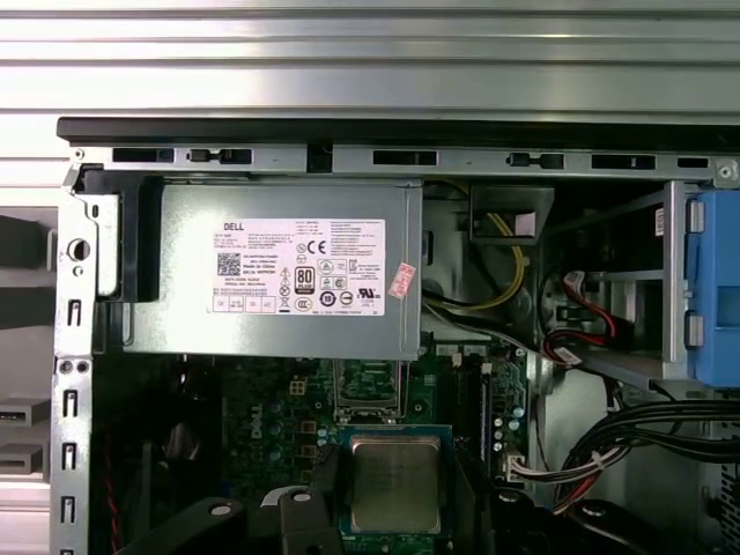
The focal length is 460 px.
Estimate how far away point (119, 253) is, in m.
0.194
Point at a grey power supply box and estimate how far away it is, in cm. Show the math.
Position in the image: (298, 266)
Edge pixels: (159, 263), (417, 270)
Size in pixels = √((417 − 159)² + (270 − 263)²) = 258 px
Actual size ≈ 11.5 cm
Depth = focal length × actual size / size in pixels = 460 × 11.5 / 258 = 20.5 cm
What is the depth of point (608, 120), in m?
0.356
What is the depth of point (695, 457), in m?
0.246
